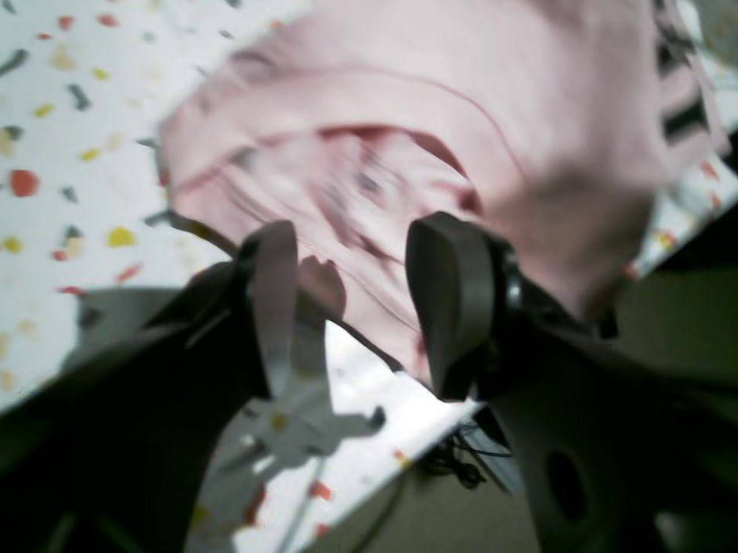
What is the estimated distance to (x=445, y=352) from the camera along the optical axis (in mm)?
89

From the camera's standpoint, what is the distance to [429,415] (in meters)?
0.208

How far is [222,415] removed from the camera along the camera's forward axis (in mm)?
88

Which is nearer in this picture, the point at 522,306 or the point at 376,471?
the point at 522,306

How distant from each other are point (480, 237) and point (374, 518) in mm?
973

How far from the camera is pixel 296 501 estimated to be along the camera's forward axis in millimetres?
196

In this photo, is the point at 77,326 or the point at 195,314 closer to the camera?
the point at 195,314

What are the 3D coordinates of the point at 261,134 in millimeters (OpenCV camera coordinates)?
(-44, -58, 171)

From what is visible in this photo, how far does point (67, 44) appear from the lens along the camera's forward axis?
207 millimetres

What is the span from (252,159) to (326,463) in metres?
0.143

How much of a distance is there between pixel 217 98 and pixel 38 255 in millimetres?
114

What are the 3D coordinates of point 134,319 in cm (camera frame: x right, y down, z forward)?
(-11.0, 2.0, 19.7)

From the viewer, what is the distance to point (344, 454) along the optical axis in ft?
0.660

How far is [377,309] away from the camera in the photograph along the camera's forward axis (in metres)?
0.205

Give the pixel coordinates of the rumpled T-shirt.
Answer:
(410,139)

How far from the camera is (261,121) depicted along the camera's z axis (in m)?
0.171

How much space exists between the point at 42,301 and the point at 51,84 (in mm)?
105

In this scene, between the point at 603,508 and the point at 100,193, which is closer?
the point at 603,508
